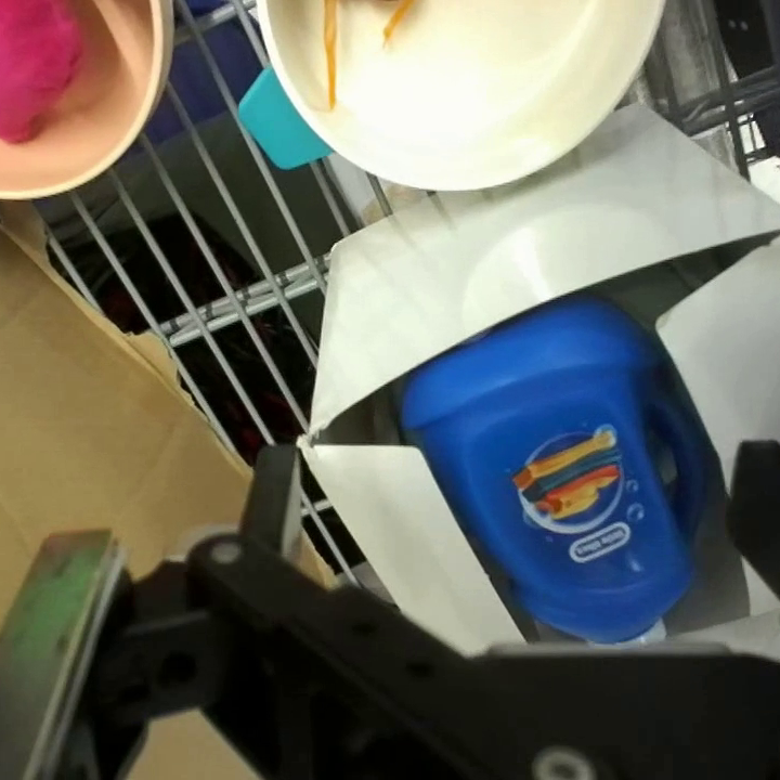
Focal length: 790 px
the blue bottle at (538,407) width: 69 millimeters
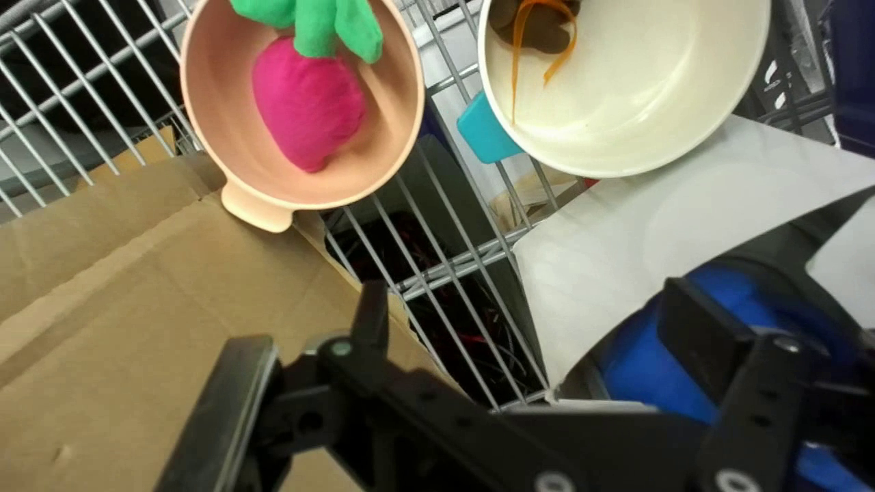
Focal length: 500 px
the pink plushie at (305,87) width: 57 millimeters
